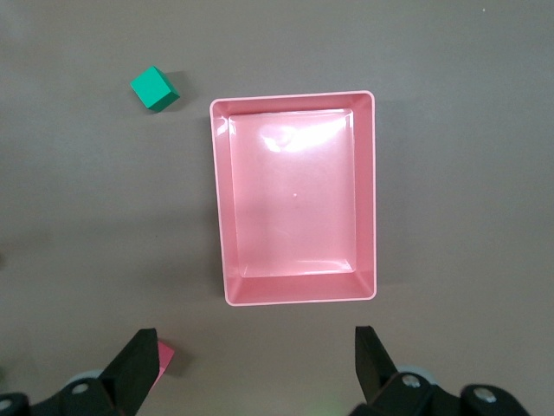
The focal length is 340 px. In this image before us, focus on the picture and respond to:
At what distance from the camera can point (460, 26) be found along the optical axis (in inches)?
21.93

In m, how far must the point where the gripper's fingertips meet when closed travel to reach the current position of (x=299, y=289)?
0.422

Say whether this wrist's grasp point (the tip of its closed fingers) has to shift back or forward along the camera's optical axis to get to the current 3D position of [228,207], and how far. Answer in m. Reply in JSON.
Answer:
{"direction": "forward", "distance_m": 0.403}

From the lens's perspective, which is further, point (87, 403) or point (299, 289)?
point (299, 289)

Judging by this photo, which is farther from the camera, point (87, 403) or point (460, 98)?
point (460, 98)

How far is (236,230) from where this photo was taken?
24.46 inches

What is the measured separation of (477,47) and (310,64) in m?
0.284

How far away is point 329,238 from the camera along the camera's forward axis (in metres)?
0.620

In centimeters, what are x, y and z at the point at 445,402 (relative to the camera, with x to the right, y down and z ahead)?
(5.0, 5.9, 10.1)

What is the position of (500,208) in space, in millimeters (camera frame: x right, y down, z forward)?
(404, -2, 605)

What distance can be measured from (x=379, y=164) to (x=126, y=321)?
0.569 meters

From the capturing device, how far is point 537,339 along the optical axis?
2.115 feet

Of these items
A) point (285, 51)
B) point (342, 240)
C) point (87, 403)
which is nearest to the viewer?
point (87, 403)

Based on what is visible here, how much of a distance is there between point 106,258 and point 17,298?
0.200 metres

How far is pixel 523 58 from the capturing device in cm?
56.3

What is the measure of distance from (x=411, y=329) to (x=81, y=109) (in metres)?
0.736

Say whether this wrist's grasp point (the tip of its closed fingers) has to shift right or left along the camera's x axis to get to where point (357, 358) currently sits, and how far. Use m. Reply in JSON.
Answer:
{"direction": "right", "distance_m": 0.046}

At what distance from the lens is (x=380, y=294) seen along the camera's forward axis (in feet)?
2.086

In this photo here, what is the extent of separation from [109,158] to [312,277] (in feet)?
1.406

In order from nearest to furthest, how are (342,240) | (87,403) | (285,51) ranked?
(87,403) < (285,51) < (342,240)

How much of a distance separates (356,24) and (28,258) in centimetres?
73.8

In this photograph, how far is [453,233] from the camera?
0.614 metres

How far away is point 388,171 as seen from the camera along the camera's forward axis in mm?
598

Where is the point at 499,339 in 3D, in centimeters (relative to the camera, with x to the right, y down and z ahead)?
(42.9, 25.3, 64.6)

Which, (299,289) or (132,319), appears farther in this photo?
(132,319)

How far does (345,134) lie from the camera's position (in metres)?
0.589

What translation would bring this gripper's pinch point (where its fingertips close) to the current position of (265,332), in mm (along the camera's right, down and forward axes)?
(-16, 180, 489)
